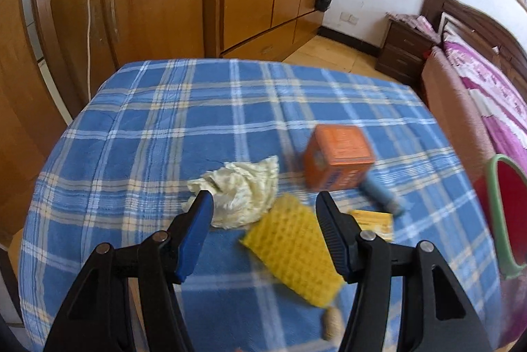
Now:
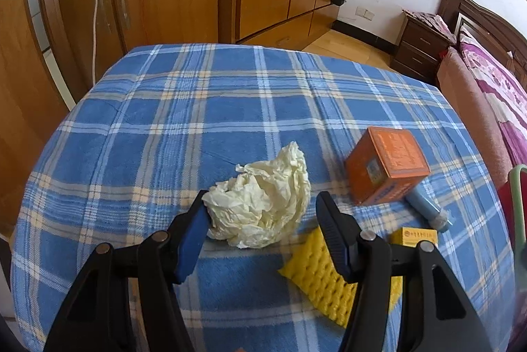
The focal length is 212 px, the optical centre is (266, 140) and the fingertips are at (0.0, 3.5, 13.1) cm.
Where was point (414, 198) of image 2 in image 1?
[368, 185]
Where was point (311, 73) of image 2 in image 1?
[279, 81]
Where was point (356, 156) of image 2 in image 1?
[309, 149]
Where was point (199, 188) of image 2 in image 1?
[180, 179]
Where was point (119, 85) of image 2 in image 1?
[114, 98]
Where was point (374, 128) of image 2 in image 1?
[322, 125]
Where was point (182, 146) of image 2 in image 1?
[167, 146]
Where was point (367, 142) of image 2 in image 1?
[315, 137]
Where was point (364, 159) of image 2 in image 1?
[313, 151]
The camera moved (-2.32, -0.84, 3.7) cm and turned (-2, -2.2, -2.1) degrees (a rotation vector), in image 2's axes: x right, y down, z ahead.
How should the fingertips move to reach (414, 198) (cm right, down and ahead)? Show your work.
In image 1: (368, 185)
Lens distortion: too large to triangulate
Depth ≈ 14.1 cm
Right of the camera ≈ 12.4 cm
Down from the camera ≈ 4.9 cm
From the fingertips = (right, down, depth) - fingertips = (12.4, 4.9, 14.1) - (0.0, 3.5, 13.1) = (12.4, 1.4, 1.0) cm
Is that point where the fingertips would close? no
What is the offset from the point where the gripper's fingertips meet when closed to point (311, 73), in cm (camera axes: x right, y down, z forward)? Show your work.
In image 1: (279, 81)
Lens distortion: too large to triangulate
Depth ≈ 25.5 cm
Right of the camera ≈ 5.6 cm
Down from the camera ≈ -8.5 cm
From the fingertips = (right, down, depth) - fingertips = (5.6, -8.5, 25.5) - (0.0, 3.5, 13.1) = (5.6, -12.0, 12.4) cm
Is that point where the fingertips would close? no
